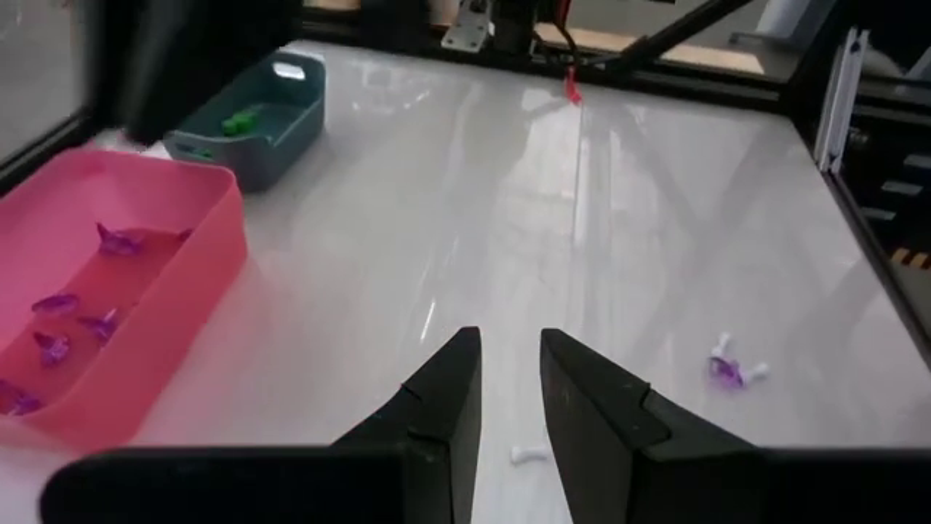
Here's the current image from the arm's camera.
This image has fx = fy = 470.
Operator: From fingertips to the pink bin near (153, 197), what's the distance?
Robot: The straight-line distance between the gripper tips and the pink bin near (153, 197) is 34.3 cm.
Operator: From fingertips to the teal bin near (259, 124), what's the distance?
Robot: The straight-line distance between the gripper tips and the teal bin near (259, 124) is 44.9 cm.
